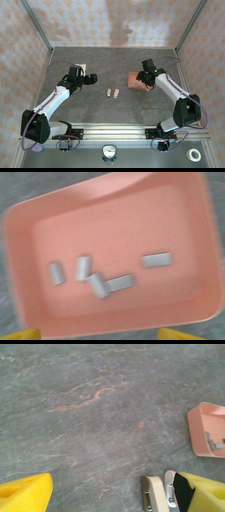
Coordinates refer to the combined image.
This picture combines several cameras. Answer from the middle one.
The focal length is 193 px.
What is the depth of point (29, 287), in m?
0.205
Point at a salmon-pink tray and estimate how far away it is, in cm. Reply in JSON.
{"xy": [194, 208], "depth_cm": 16.5}
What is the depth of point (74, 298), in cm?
21.6
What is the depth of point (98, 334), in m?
0.165
